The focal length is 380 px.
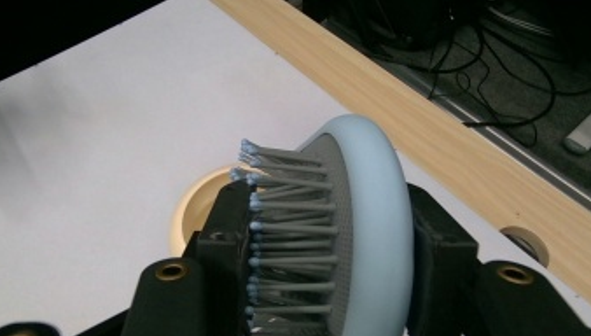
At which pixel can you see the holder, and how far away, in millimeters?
[196, 207], 267 millimeters

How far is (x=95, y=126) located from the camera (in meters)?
0.435

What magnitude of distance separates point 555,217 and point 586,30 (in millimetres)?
1150

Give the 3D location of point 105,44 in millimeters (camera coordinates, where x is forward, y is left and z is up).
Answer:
(516, 261, 170)

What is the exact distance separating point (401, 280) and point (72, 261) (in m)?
0.361

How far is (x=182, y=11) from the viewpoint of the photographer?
0.550 meters

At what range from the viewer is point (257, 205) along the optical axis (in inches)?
3.41

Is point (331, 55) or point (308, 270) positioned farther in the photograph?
point (331, 55)

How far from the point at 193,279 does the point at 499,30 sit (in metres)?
1.807

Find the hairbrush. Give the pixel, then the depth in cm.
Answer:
[348, 259], 7.9 cm

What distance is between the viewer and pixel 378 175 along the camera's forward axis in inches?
3.18

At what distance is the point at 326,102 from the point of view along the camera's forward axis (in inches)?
17.43

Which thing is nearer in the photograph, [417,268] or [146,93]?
[417,268]

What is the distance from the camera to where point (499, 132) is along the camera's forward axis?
4.241 feet

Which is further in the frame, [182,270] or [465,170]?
[465,170]

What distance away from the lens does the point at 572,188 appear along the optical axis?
1.162m

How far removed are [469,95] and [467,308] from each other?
4.819 feet

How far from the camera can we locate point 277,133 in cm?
41.9

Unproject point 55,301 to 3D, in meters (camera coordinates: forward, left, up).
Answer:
(0.323, 0.213, -0.119)
